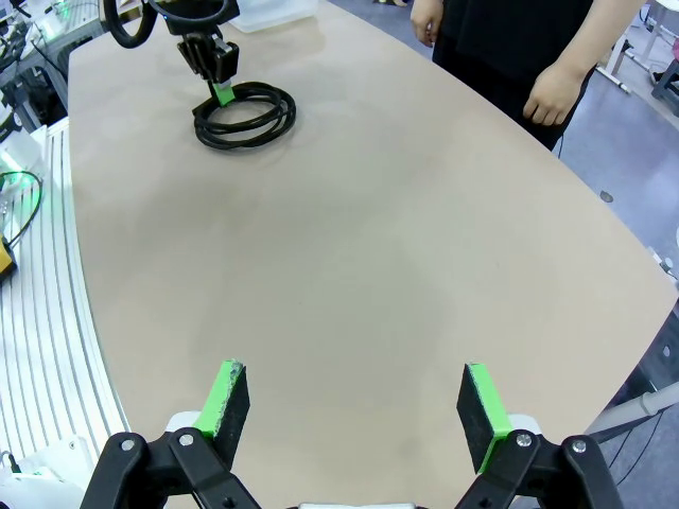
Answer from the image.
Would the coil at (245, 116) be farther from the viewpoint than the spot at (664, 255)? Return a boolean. false
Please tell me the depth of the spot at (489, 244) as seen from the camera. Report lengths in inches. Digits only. 15.3
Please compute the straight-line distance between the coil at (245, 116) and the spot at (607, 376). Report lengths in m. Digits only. 0.552
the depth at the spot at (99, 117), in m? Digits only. 0.532
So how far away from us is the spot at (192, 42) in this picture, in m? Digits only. 0.405
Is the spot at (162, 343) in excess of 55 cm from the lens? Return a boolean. false
